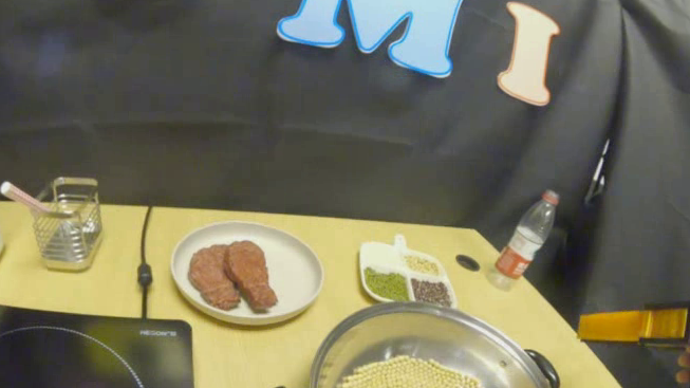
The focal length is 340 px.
**Tell me: the spot at [348, 205] or the spot at [498, 246], which is nearer the camera?
[A] the spot at [498, 246]
[B] the spot at [348, 205]**
[B]

**How far away from the viewer does the spot at [183, 366] sit?
[A] 485 mm
[B] 225 mm
[C] 105 mm**
[B]

**How far is the spot at [144, 297] from me, looking through this camera?
[A] 663 mm
[B] 1398 mm
[C] 315 mm
[D] 2948 mm**
[C]

**What's the 3D distance the spot at [498, 246] to the spot at [305, 94]?
[A] 709 mm
[B] 370 mm**
[A]

**Which object, the spot at [481, 168] or the spot at [305, 94], has more distance to the camera?
[A] the spot at [481, 168]
[B] the spot at [305, 94]**
[A]

**In this picture, how far from the camera is the spot at [469, 196]?
[A] 1236 mm
[B] 547 mm
[C] 822 mm**
[C]

**Tell me the distance between the spot at [481, 168] and the spot at [348, 205].
[A] 164 mm
[B] 75 mm
[C] 779 mm
[D] 358 mm**
[D]

